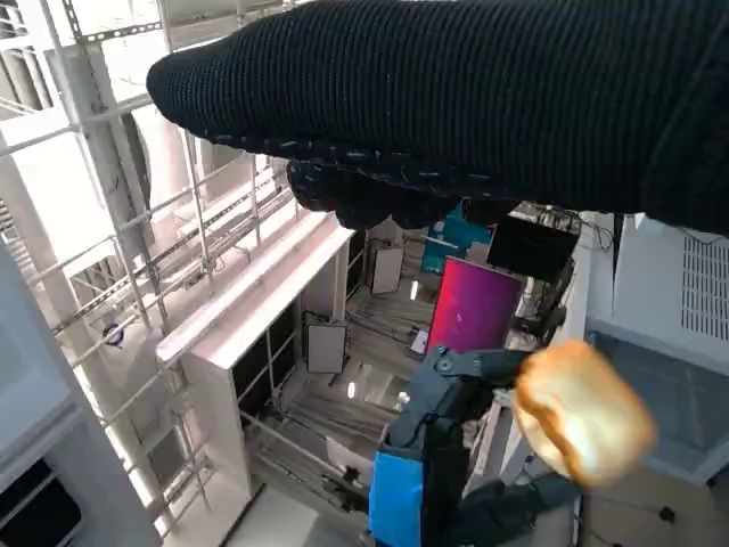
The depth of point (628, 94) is 7.8 cm.
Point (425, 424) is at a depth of 23.4 cm.
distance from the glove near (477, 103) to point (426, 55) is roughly 1.4 cm
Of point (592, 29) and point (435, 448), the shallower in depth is point (592, 29).
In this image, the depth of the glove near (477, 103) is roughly 9.0 cm.
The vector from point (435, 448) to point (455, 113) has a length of 18.7 cm.
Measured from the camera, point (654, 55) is 7.5 cm away.
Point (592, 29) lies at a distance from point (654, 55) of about 1.1 cm.
